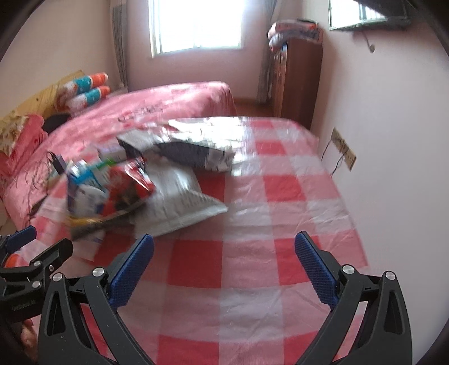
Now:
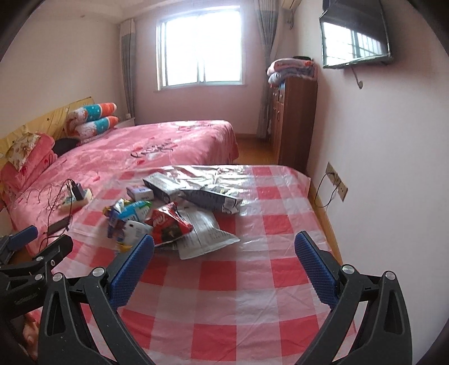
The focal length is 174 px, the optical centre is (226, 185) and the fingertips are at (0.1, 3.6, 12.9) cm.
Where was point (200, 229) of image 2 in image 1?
[168, 193]
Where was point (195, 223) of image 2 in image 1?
[164, 184]
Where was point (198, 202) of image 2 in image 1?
[176, 158]
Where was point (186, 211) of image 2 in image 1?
[158, 170]
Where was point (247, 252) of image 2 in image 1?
[240, 228]
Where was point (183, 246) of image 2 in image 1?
[142, 218]
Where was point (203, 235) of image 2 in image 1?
[171, 202]
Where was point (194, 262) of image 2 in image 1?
[162, 241]
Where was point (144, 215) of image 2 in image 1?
[105, 179]
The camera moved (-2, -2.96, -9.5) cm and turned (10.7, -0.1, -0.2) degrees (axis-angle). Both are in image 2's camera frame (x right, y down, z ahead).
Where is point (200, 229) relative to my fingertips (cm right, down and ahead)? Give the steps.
In image 1: (168, 193)
Lens distortion: small
Without the rotation = (168, 193) rotated by (-10.7, 0.1, 0.2) degrees = (167, 226)
Disparity in x = 167 - 200 = -33 px
Pixels from centre = 167 - 226 = -59 px
Depth = (focal length · move right - pixels from centre · move ahead) / disparity = (174 · (-2) - (-59) · (-9.5)) / (-33) = (-348 - 560.5) / (-33) = -908.5 / (-33) = 27.5 cm
Right of the camera ≈ -4.3 cm
Down from the camera ≈ 7.2 cm
Offset = (right, down, depth) - fingertips = (-4.3, 7.2, 27.5) - (0.1, 3.6, 12.9) = (-4.4, 3.6, 14.6) cm
Between the fingers? no
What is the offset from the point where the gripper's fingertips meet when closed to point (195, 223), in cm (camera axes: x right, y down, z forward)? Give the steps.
In image 1: (164, 184)
Lens distortion: small
Without the rotation = (164, 184) rotated by (-10.7, 0.1, 0.2) degrees = (163, 217)
Disparity in x = 163 - 195 = -32 px
Pixels from centre = 163 - 226 = -63 px
Depth = (focal length · move right - pixels from centre · move ahead) / disparity = (174 · (-2) - (-63) · (-9.5)) / (-32) = (-348 - 598.5) / (-32) = -946.5 / (-32) = 29.6 cm
Right of the camera = (x - centre x) · depth / focal length = (195 - 226) · 29.6 / 174 = -5.3 cm
Down from the camera = (y - centre y) · depth / focal length = (223 - 185) · 29.6 / 174 = 6.5 cm
Offset = (right, down, depth) - fingertips = (-5.3, 6.5, 29.6) - (0.1, 3.6, 12.9) = (-5.4, 2.9, 16.7) cm
Between the fingers? no
